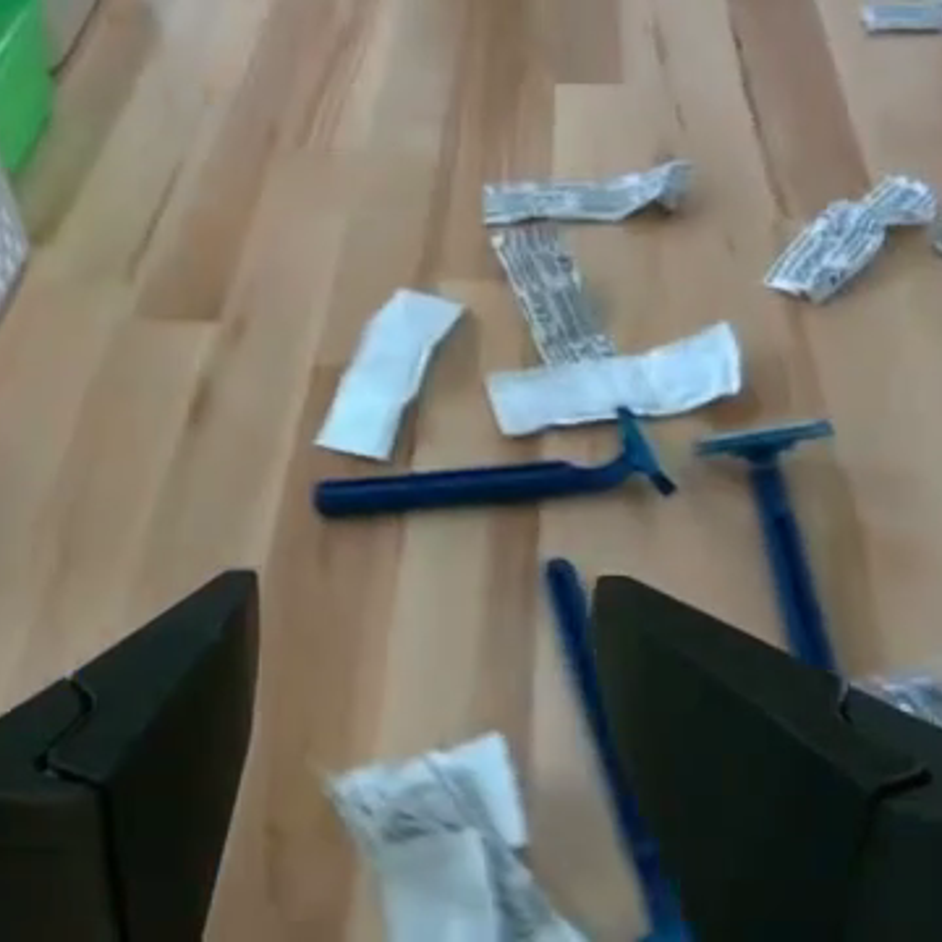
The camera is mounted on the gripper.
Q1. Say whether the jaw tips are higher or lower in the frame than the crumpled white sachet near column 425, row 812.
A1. higher

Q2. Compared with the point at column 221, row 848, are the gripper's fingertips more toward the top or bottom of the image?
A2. top

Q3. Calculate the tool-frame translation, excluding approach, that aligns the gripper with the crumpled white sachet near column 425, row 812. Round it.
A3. 0.01 m to the right / 0.10 m down

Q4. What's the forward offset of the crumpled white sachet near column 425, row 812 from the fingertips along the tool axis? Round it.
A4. 0.08 m

